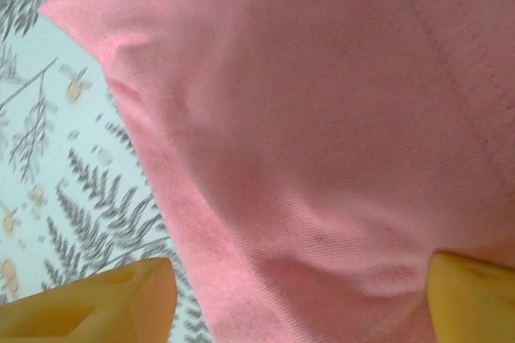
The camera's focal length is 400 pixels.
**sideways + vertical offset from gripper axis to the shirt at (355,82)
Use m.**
The offset is 0.012 meters to the right and 0.041 meters up.

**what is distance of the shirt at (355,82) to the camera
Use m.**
The shirt at (355,82) sits about 0.092 meters away.

